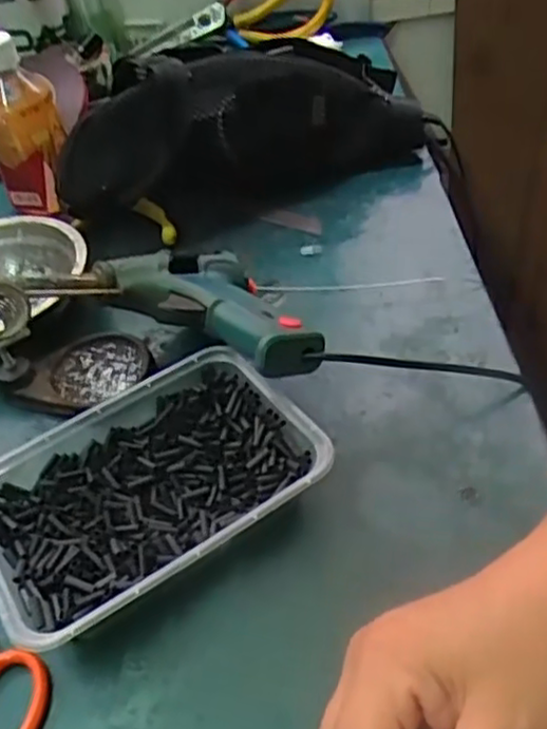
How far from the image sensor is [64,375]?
1.495ft

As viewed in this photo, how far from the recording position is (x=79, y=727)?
0.306 m

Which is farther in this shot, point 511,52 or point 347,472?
point 511,52

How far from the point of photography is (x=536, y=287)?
940 millimetres

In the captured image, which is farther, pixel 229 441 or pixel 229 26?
pixel 229 26

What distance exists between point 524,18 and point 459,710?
656 millimetres

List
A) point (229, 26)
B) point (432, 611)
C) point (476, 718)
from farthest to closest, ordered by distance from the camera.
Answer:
point (229, 26), point (432, 611), point (476, 718)

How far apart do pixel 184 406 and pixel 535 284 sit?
2.234ft

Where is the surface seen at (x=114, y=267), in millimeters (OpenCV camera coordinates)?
(-95, -58, 433)

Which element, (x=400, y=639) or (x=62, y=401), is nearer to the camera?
(x=400, y=639)

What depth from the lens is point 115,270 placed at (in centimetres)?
43.2

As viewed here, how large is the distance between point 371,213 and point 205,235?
0.423 ft

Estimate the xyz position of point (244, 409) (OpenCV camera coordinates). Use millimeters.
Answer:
(-16, 24, 386)

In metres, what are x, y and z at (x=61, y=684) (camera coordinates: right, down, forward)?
(-0.094, 0.142, 0.319)

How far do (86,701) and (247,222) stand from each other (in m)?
0.361

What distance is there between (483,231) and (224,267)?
0.529 m

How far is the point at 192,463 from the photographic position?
381 mm

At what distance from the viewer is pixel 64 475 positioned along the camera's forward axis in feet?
1.226

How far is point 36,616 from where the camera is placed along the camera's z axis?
1.024ft

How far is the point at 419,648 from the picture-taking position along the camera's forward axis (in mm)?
220

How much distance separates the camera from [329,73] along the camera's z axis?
51.9cm

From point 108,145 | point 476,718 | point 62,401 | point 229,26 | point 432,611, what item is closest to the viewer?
point 476,718

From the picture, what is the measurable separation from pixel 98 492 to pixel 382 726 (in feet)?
0.654
